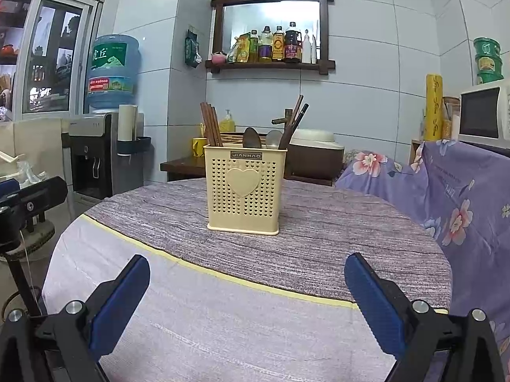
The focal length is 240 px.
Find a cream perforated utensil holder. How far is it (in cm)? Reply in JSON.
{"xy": [242, 178], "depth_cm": 41.3}
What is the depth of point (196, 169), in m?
1.083
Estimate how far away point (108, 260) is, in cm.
31.1
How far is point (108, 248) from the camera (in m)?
0.343
